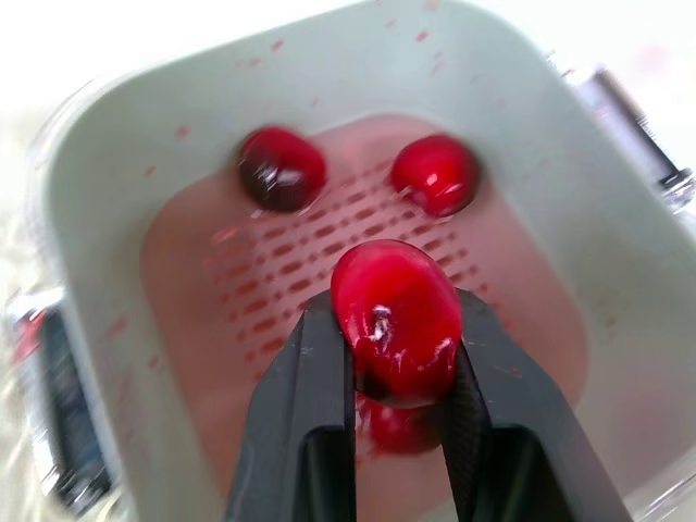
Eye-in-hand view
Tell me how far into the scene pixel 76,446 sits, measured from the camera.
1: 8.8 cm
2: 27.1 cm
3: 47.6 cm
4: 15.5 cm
1
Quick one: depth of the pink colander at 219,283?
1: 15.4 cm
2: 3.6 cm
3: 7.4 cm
1
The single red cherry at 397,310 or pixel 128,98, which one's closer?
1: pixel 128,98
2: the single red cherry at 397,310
2
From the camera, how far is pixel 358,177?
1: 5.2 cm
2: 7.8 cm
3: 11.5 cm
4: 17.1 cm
4
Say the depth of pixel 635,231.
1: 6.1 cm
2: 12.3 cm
2
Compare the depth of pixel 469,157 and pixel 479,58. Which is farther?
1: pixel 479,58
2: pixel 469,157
2
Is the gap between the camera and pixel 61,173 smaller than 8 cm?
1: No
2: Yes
1
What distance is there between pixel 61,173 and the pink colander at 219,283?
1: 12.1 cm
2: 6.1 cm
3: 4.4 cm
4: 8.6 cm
2
